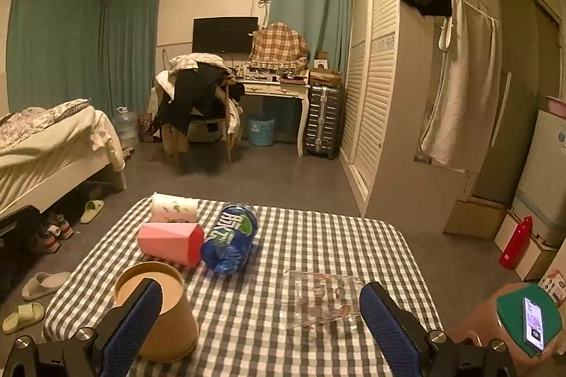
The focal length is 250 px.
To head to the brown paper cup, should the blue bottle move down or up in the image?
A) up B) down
B)

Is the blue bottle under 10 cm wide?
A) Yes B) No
A)

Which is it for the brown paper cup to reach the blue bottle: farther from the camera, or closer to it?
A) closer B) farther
B)

